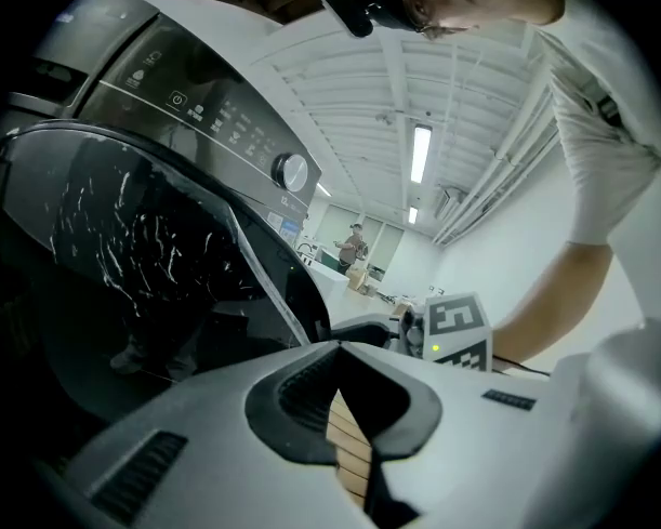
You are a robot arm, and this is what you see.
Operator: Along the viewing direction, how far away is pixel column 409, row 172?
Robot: 235 cm
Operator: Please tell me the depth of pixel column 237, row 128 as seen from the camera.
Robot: 15 cm
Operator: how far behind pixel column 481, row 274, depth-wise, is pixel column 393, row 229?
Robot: 274 cm
